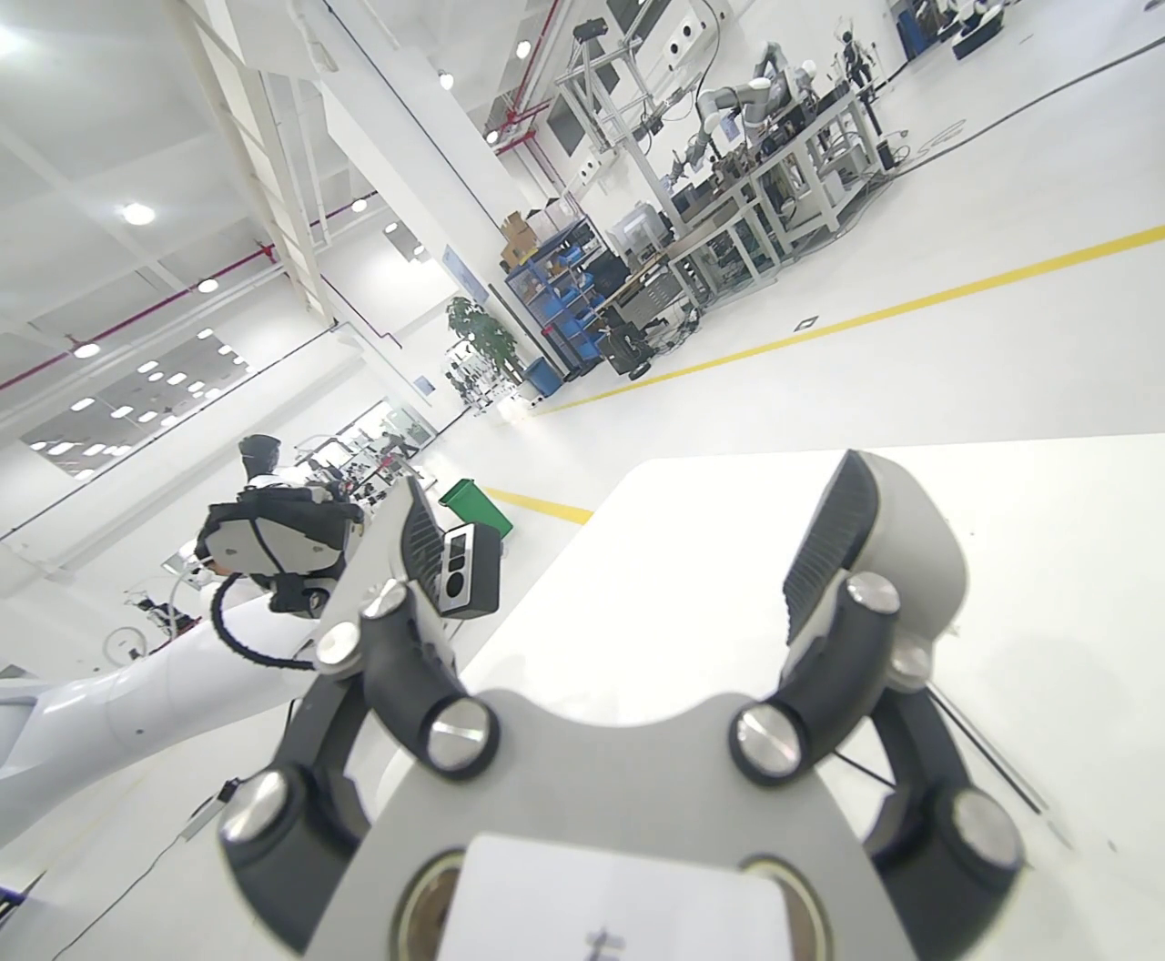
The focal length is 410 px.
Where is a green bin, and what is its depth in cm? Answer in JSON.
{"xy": [467, 501], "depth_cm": 276.7}
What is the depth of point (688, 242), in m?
3.85
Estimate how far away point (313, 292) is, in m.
5.97
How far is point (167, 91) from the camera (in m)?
3.78
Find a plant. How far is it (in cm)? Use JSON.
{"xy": [471, 321], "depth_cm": 583.2}
